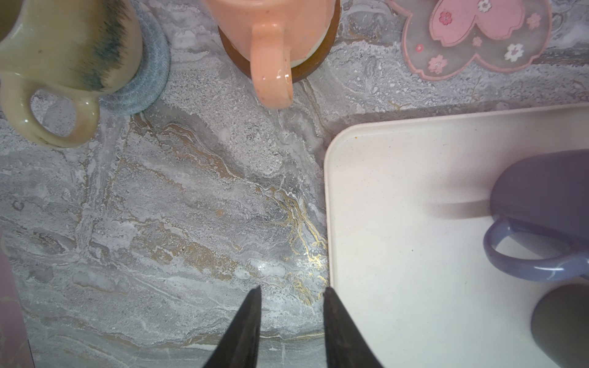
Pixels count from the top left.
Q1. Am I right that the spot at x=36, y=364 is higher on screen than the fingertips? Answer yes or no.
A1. no

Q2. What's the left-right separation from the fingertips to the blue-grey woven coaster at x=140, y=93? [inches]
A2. left by 5.8 inches

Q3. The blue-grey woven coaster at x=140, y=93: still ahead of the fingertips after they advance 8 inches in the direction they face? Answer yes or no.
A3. no

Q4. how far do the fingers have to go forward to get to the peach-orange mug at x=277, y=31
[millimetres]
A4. approximately 69 millimetres

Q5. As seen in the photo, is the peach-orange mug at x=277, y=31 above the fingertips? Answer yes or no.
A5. yes

